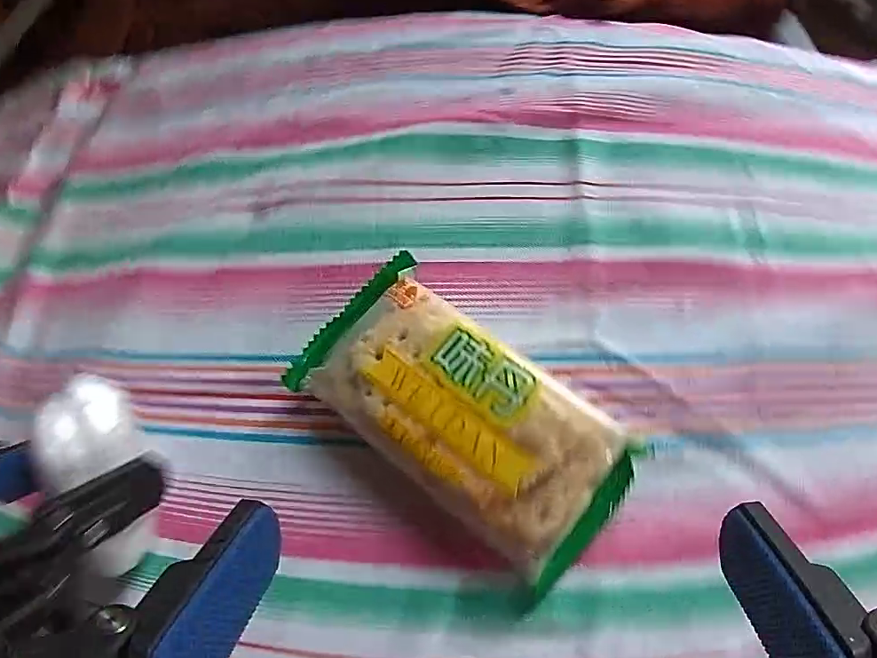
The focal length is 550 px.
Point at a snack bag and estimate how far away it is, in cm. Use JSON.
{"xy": [501, 444], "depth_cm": 16.0}
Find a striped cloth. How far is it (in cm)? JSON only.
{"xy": [866, 307], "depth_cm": 19.5}
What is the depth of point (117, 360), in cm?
19.5
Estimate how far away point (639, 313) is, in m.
0.198
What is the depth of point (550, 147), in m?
0.232
